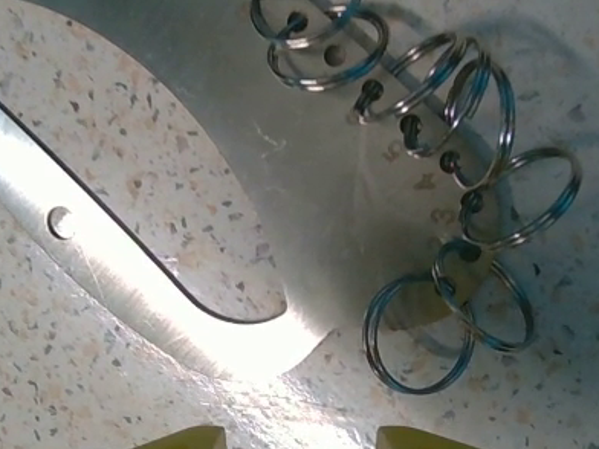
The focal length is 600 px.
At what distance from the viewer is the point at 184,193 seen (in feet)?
0.43

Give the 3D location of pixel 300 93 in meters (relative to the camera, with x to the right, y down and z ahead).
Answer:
(0.000, -0.026, 0.122)

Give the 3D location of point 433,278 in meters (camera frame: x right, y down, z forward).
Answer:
(0.027, 0.011, 0.120)

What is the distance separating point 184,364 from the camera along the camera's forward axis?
137 mm

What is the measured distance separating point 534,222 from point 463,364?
3.2 cm

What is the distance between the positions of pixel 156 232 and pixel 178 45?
0.04 meters

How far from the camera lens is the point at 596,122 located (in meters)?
0.11

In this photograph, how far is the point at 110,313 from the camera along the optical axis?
14.1 centimetres

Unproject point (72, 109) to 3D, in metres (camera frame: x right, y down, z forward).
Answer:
(-0.052, -0.026, 0.136)

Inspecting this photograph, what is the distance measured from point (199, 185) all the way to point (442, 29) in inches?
2.32

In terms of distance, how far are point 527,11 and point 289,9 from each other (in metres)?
0.04

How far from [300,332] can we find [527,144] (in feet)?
0.20

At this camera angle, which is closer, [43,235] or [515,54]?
[515,54]

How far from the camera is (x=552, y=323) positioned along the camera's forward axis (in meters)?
0.12

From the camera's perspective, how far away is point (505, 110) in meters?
0.11

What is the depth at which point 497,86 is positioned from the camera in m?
0.11

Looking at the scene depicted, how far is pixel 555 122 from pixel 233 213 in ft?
0.22

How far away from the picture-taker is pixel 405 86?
11.6 cm

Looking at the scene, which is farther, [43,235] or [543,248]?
[43,235]

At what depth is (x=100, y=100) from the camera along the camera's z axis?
13.4cm
